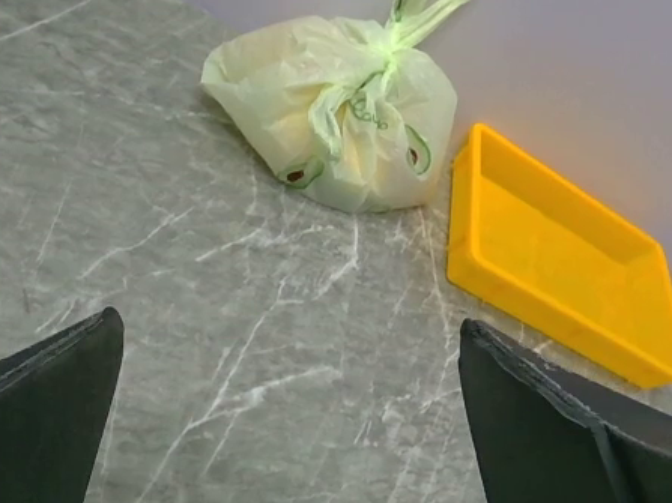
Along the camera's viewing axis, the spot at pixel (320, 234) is 24.4 inches out.
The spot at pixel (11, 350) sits 15.9 inches from the camera.
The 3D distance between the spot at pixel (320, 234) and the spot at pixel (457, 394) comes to 8.5 inches.
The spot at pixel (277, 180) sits 24.6 inches from the camera.
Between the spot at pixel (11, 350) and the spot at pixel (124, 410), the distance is 3.5 inches.
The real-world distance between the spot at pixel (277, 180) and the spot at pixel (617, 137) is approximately 18.6 inches.
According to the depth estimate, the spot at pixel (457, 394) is 24.0 inches from the camera.
